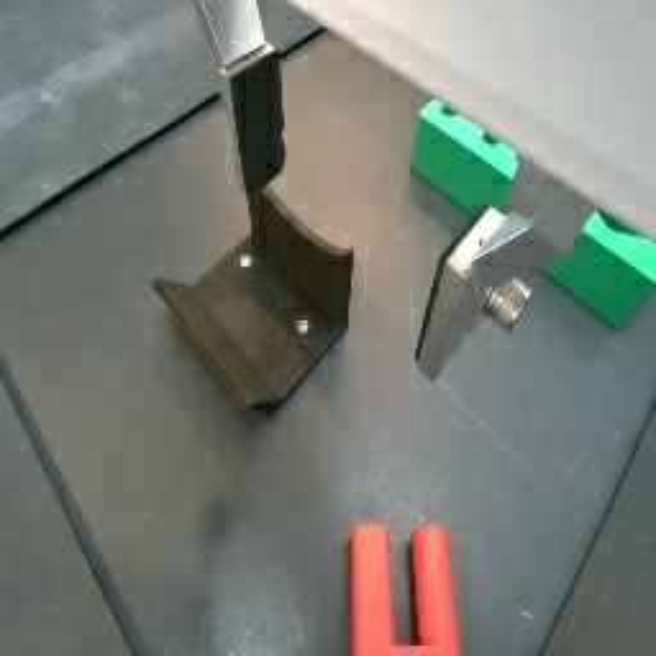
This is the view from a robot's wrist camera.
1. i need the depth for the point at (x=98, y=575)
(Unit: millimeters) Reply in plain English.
The camera sees the point at (x=98, y=575) at a depth of 260 millimeters.
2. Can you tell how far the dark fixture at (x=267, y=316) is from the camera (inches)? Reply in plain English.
The dark fixture at (x=267, y=316) sits 13.4 inches from the camera.
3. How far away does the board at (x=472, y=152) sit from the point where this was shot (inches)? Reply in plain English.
The z-distance from the camera to the board at (x=472, y=152) is 14.6 inches.
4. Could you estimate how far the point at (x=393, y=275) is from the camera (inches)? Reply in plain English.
Seen from the camera, the point at (x=393, y=275) lies at a depth of 14.6 inches.
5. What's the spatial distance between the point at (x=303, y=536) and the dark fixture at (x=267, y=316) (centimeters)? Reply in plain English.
The direct distance between the point at (x=303, y=536) and the dark fixture at (x=267, y=316) works out to 13.7 centimeters.
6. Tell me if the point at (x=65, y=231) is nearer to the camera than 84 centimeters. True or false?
true
